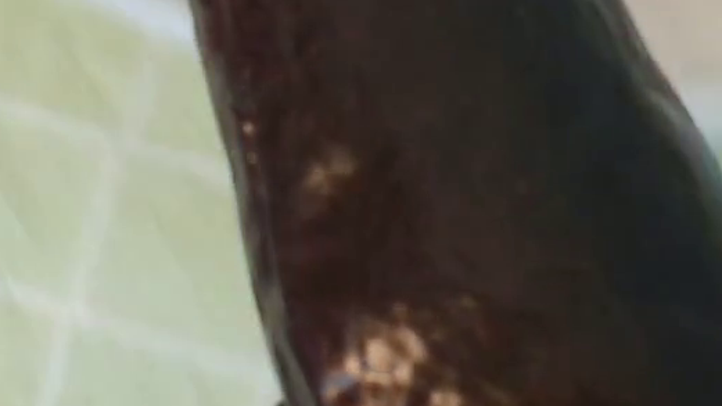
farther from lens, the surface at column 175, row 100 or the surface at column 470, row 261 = surface at column 175, row 100
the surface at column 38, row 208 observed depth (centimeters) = 30.0
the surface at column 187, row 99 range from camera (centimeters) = 28.7
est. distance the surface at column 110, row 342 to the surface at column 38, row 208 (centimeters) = 3.5
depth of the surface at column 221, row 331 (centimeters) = 29.3
